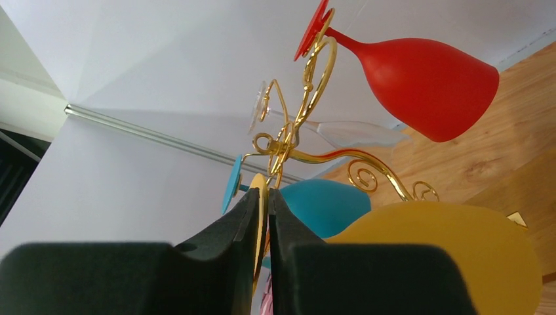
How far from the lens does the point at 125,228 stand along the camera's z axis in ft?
3.133

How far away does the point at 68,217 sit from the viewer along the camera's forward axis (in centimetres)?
90.9

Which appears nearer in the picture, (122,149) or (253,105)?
(253,105)

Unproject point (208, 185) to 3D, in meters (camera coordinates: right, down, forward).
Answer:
(-0.256, 0.113, 1.083)

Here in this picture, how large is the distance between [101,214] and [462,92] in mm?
1057

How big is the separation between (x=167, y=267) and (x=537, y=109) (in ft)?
1.609

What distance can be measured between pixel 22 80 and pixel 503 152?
5.546 feet

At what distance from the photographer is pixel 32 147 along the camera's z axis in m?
2.276

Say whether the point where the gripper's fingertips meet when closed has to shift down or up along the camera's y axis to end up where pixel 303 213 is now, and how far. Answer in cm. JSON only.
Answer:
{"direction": "down", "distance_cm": 4.8}

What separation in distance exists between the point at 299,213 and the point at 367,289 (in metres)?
0.306

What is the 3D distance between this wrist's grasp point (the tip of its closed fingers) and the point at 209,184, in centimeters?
97.3

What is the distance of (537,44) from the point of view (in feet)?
1.319

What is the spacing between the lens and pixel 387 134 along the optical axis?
378mm

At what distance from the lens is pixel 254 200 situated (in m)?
0.121

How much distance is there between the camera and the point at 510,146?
1.258 ft

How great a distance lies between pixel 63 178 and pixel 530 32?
1.228 m

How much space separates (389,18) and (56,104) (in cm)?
151.4

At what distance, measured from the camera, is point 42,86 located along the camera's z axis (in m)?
1.242

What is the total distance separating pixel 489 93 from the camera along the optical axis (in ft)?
0.761

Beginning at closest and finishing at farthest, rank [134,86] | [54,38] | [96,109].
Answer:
[54,38] < [134,86] < [96,109]

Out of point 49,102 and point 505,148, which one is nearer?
point 505,148

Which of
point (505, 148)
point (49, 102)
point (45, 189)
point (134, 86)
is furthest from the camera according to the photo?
point (49, 102)

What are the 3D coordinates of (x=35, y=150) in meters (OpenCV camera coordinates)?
(-1.986, -0.043, 2.310)

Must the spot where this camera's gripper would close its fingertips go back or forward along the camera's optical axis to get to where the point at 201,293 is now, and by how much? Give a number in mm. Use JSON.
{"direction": "back", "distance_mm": 98}

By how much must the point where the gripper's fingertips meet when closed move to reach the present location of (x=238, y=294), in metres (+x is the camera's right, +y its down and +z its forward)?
(-0.004, 0.019, -0.071)

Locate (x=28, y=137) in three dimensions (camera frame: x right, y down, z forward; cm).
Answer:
(-188.7, -14.0, 213.2)
